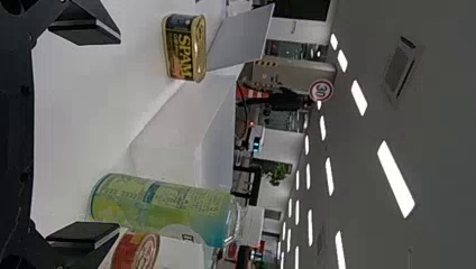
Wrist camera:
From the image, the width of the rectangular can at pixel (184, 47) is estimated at 6.6 cm.
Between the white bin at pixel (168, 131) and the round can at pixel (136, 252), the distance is 16.2 cm.
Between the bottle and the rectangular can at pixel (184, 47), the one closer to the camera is the bottle.
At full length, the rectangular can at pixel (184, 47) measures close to 9.4 cm.
